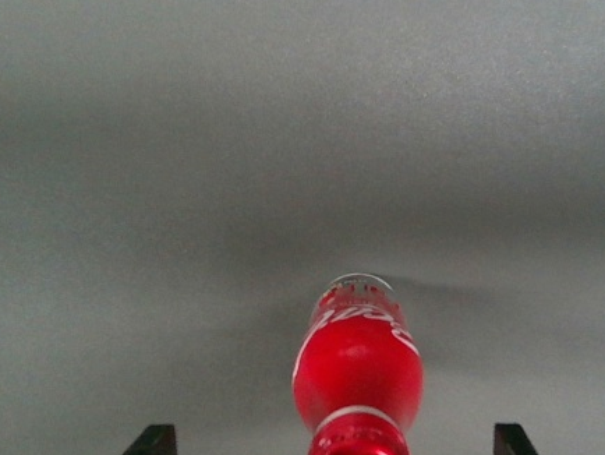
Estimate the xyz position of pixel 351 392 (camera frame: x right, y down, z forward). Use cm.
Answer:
(1.5, 5.1, 16.2)

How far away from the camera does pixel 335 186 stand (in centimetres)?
30.4

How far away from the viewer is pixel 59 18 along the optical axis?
1.017 ft

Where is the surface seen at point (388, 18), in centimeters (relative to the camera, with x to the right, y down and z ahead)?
(4.7, -11.4, 29.6)

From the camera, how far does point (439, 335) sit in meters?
0.304

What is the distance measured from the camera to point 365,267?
30.5 cm

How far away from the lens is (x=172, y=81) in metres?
0.307

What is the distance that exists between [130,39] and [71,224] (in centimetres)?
10.7

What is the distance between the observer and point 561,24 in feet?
0.944

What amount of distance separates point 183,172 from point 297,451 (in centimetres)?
17.5

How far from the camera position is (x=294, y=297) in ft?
1.017

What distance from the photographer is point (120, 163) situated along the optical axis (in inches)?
12.32

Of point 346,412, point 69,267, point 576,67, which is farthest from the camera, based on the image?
point 69,267

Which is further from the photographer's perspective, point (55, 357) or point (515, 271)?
point (55, 357)

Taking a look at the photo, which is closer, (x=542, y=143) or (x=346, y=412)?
(x=346, y=412)

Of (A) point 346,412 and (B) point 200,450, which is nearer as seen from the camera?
(A) point 346,412

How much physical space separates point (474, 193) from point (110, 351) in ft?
0.748

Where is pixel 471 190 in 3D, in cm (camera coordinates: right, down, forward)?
(9.6, -2.1, 29.8)

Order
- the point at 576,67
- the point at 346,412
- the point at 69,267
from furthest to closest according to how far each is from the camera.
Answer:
the point at 69,267
the point at 576,67
the point at 346,412

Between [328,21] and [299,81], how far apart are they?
3.6cm

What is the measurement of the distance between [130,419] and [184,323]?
0.220ft

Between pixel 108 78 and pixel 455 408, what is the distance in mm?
272

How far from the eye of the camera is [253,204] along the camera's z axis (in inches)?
12.14
